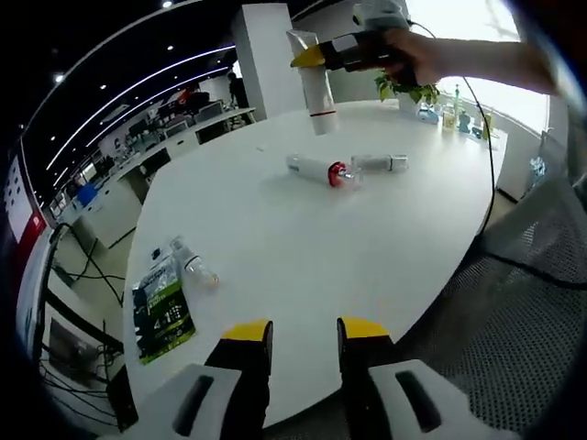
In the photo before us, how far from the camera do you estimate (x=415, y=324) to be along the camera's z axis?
154 millimetres

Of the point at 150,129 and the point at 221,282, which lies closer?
the point at 221,282

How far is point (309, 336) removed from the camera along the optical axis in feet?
0.542

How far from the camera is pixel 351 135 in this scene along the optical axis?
55.1cm

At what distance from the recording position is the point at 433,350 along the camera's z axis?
131 mm

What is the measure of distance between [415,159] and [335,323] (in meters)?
0.416

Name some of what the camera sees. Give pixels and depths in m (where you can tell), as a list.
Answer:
- small clear bottle (193,265)
- green printed packet (162,310): 0.200 m
- white table (303,247): 0.249 m
- grey mesh chair (524,311)
- small silver-white tube (378,163): 0.354 m
- red cap (334,174): 0.326 m

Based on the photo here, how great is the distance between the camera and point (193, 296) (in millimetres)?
216

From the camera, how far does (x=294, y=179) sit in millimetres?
383

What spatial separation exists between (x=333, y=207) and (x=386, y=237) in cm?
9.8

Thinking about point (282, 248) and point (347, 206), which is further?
point (347, 206)

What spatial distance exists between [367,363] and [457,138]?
839mm

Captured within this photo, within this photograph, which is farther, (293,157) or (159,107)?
(159,107)

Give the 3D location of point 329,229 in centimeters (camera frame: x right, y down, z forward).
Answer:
(3.7, -0.3, 26.4)

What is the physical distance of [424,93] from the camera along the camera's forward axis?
668 millimetres

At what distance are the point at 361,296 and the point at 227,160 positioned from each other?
563 mm

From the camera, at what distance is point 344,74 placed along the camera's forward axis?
2.248 meters

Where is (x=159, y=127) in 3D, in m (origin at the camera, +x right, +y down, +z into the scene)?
(-3.440, -2.496, 3.180)
